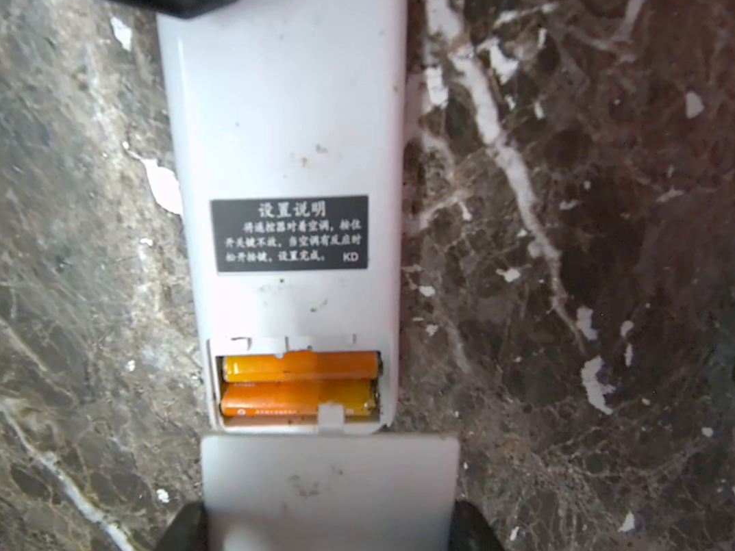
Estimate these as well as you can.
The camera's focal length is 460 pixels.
[request] What distance is the loose white cover at <329, 471> from the camera at? In cm, please.
[reply] 8.7 centimeters
[request] Which sits closer to the camera, the spot at pixel <571, 147> or the spot at pixel <186, 90>, in this frame?
[reply] The spot at pixel <186, 90>
[request] Camera distance of the spot at pixel <692, 298>? In cm, please.
[reply] 14.7 centimeters
